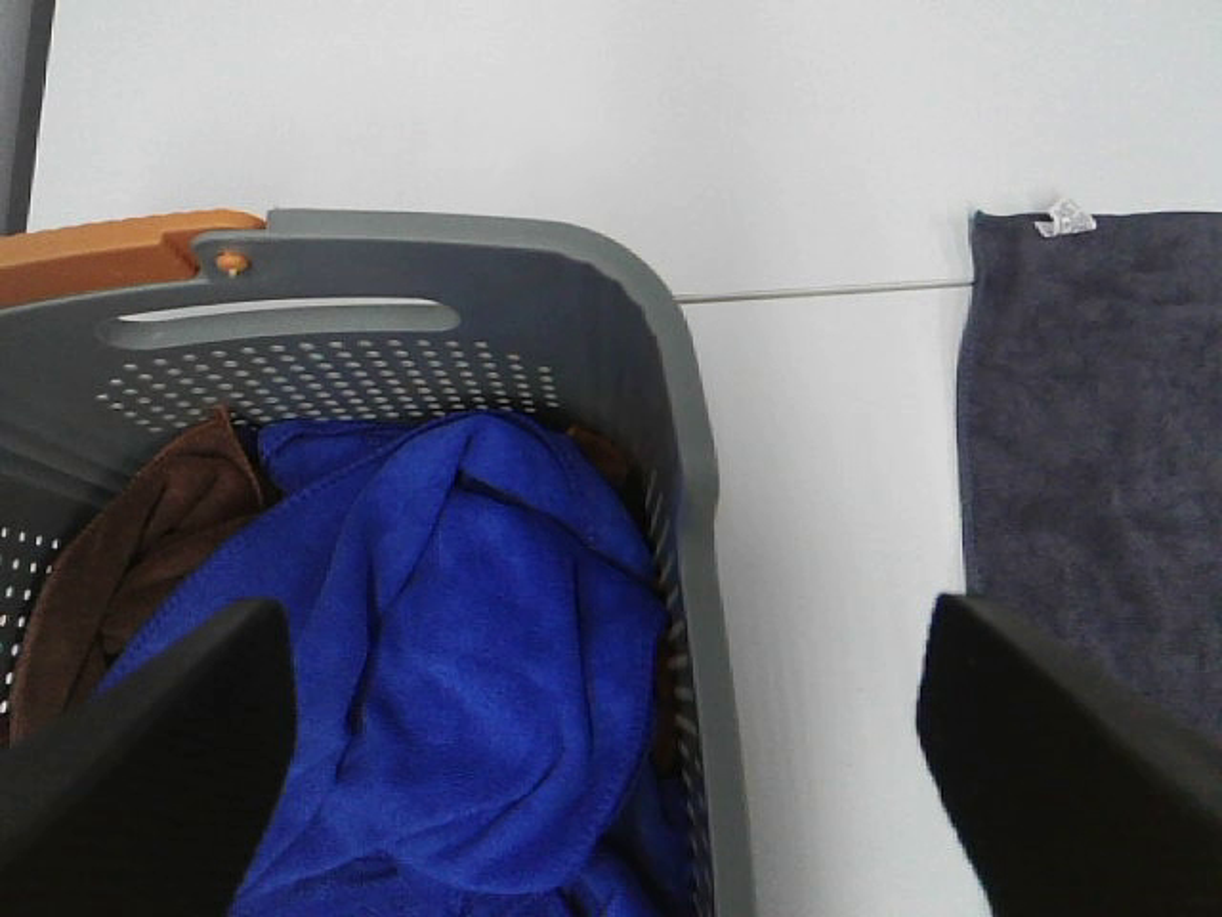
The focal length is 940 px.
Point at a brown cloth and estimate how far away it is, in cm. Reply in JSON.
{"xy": [136, 554], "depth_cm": 37.4}
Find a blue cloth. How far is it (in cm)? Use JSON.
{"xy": [438, 631], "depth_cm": 35.2}
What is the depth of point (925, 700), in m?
0.121
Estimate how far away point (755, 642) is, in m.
0.423
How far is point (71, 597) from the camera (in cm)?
35.6
